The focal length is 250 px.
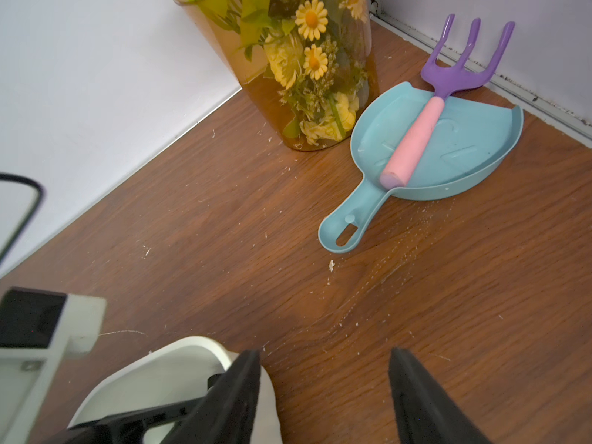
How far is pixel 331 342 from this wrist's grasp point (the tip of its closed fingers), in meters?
0.122

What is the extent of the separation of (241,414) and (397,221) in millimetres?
192

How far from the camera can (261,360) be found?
22.7cm

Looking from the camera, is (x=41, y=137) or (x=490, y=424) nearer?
(x=490, y=424)

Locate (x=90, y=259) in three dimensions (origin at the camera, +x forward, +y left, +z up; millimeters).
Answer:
(441, 339, -58)

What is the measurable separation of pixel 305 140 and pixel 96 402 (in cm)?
29.8

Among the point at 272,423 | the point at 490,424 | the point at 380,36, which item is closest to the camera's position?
the point at 490,424

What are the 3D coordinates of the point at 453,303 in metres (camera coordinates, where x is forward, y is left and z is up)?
(0.178, -0.119, -0.058)

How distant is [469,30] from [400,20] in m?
0.133

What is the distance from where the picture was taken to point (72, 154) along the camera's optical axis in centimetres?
46.4

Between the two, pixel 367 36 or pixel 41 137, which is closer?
pixel 367 36

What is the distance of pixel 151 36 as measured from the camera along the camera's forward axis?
38.3 cm

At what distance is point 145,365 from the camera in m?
0.206

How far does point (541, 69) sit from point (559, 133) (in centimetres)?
7.8

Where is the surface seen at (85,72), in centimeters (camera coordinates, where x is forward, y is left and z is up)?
(38.7, 30.3, 20.2)

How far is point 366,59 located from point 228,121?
10.38 inches

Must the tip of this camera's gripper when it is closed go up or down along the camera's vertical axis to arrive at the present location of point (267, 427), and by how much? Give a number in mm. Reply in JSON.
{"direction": "down", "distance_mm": 78}

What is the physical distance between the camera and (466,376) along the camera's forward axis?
6.21 inches

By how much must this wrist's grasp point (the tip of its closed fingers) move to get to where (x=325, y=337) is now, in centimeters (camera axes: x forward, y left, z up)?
(11.5, -1.8, -4.1)

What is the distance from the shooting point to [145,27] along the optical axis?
1.225 feet

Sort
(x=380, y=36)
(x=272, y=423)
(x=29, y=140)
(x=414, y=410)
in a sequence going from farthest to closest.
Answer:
(x=29, y=140)
(x=380, y=36)
(x=272, y=423)
(x=414, y=410)

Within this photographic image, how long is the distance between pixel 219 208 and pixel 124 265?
17.3cm

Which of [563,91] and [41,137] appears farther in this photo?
[41,137]

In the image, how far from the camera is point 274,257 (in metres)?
0.271

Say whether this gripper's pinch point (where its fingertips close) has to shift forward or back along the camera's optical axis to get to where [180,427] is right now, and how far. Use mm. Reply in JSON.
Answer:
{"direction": "back", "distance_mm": 33}

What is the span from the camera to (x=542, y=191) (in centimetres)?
18.4

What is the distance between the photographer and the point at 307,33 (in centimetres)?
20.9
